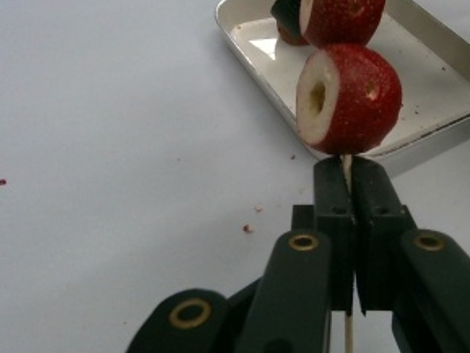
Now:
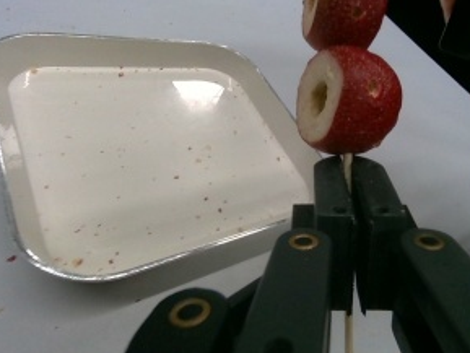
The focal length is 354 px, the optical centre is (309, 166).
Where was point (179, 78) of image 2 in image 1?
hidden
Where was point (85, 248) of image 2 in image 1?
hidden
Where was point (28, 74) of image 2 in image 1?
[235, 30]
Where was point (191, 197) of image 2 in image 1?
hidden
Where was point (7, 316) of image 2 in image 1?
[309, 192]
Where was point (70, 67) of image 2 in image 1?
[259, 20]
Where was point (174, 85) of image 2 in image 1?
hidden
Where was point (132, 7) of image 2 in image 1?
out of view
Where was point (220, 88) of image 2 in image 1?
hidden
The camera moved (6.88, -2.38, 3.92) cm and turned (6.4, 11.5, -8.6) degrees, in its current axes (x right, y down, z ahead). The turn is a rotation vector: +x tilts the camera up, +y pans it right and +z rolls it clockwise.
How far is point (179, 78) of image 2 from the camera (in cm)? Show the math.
In image 1: hidden, so can't triangulate
Depth by eye ≈ 23.8 cm
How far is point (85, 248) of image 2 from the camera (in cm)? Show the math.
In image 1: hidden, so can't triangulate
Depth by eye ≈ 14.4 cm
